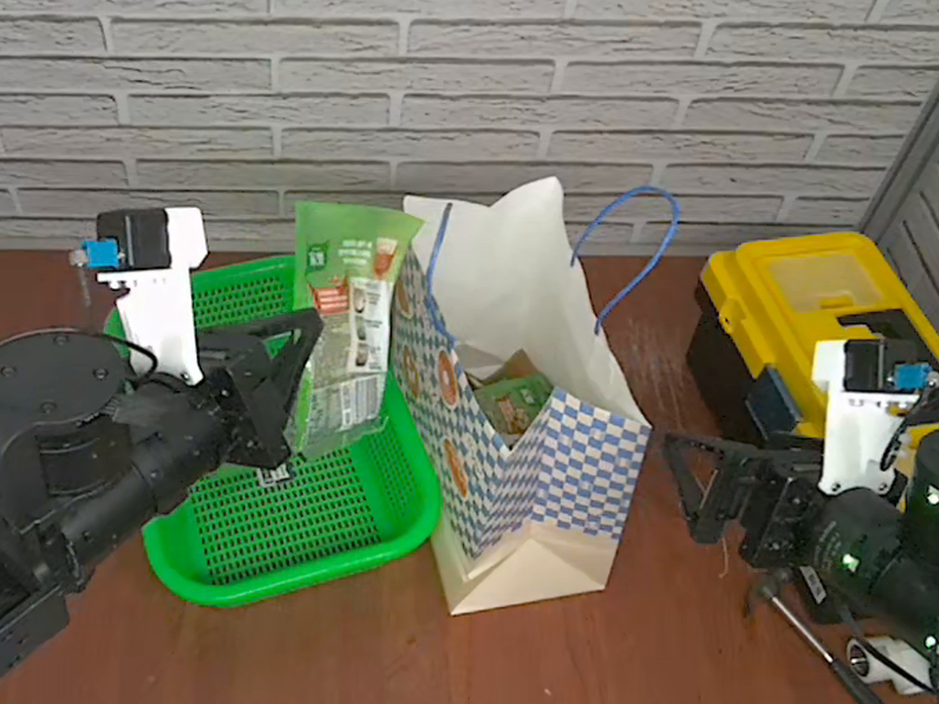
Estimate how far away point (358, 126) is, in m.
1.131
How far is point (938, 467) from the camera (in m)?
0.488
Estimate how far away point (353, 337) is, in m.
0.642
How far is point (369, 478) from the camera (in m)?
1.015
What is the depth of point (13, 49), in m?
1.056
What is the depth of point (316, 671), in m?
0.905
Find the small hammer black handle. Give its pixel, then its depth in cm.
(769, 584), 94.5 cm
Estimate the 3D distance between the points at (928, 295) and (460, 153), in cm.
55.2
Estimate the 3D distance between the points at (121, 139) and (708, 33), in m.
0.647
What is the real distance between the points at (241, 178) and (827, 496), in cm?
77.6
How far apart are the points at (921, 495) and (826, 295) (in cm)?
51.1
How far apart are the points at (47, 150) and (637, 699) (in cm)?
84.9
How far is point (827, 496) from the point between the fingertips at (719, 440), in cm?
10.7
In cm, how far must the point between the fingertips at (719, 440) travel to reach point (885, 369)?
14.1
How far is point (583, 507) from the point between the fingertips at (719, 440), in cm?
18.4
